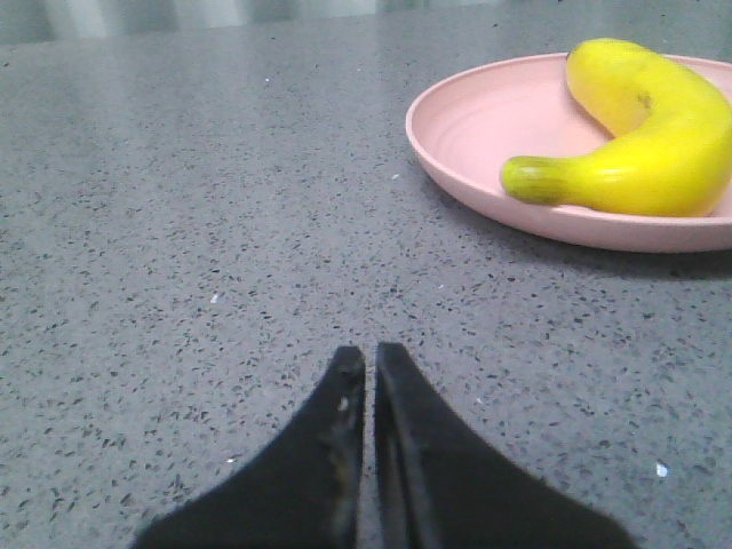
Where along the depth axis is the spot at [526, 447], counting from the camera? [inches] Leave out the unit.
6.0
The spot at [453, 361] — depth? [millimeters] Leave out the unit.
179
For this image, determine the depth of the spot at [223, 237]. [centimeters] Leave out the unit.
24.8
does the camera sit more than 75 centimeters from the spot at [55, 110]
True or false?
false
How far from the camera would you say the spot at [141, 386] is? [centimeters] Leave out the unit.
17.7
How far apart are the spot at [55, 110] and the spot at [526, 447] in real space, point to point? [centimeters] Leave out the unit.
39.2
